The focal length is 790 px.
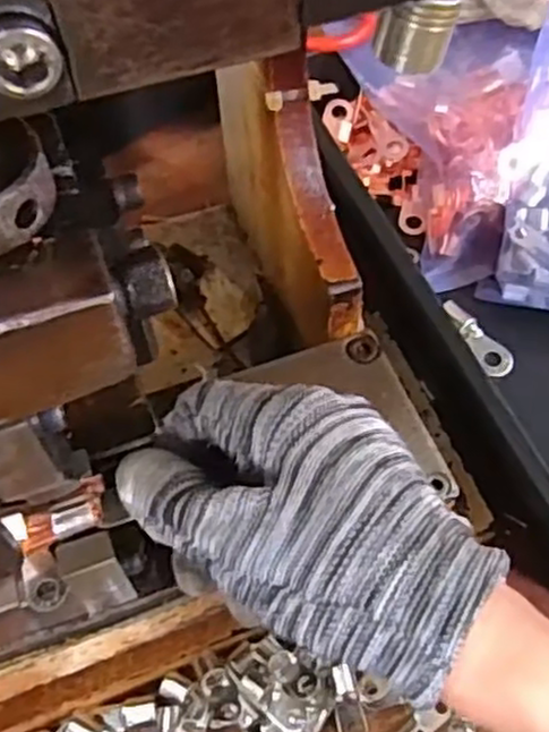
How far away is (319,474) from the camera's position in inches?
8.46

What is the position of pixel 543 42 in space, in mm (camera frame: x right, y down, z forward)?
(143, -171, 413)

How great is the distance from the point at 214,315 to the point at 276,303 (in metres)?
0.036

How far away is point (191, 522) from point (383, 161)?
13.43 inches

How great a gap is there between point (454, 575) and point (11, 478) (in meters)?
0.115

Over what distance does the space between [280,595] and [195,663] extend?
154 millimetres

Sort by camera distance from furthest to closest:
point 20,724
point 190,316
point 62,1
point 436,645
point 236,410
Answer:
point 190,316, point 20,724, point 236,410, point 436,645, point 62,1

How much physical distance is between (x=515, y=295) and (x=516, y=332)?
0.106ft

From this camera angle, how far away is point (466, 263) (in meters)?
0.460

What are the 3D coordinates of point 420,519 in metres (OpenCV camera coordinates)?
(0.041, 0.043, 0.216)

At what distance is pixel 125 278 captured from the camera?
0.576ft

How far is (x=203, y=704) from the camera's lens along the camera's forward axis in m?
0.334

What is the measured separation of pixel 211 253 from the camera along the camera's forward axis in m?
0.467

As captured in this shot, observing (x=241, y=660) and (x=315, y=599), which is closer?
(x=315, y=599)

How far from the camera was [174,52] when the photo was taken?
0.124 meters

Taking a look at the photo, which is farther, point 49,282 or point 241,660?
point 241,660

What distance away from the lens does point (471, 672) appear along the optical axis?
202 millimetres

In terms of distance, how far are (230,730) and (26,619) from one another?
0.122m

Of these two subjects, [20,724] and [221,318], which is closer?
[20,724]

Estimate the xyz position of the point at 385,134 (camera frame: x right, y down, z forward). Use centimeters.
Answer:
(7.2, -14.8, 50.6)

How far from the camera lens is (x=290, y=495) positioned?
215 mm

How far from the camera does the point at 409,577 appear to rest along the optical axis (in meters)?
0.205

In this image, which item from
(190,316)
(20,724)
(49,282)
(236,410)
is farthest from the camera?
(190,316)
